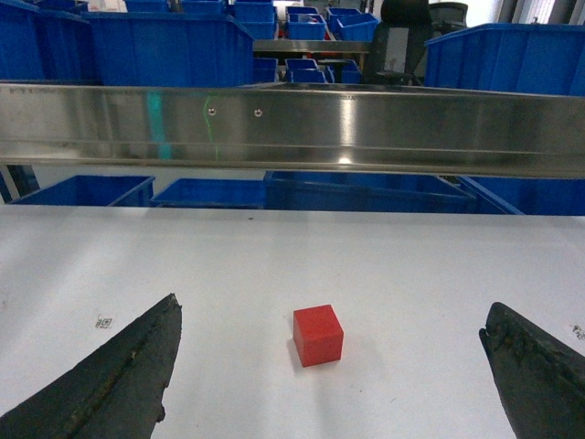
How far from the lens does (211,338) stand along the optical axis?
0.338 metres

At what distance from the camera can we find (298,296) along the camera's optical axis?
390mm

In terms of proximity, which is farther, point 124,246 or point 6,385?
point 124,246

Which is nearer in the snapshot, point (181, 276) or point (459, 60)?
point (181, 276)

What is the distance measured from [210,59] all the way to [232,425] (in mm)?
851

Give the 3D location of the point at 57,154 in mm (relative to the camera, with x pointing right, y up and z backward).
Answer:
(-320, 99, -477)

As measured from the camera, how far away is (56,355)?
31.9 centimetres

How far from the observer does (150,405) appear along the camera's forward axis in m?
0.083

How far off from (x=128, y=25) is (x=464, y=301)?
934mm

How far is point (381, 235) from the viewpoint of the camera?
500mm

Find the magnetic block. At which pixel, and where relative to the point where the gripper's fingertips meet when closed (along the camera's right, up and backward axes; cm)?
[319, 336], offset (0.7, -6.5, -19.9)

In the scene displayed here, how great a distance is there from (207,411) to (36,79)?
0.880 m

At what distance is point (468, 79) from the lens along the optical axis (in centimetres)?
97.1

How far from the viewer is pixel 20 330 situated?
34.1cm

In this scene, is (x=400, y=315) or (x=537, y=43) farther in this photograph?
(x=537, y=43)

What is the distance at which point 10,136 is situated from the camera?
46.3cm

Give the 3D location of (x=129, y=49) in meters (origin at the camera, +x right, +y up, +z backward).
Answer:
(-0.416, 0.436, -0.881)

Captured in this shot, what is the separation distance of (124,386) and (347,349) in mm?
281
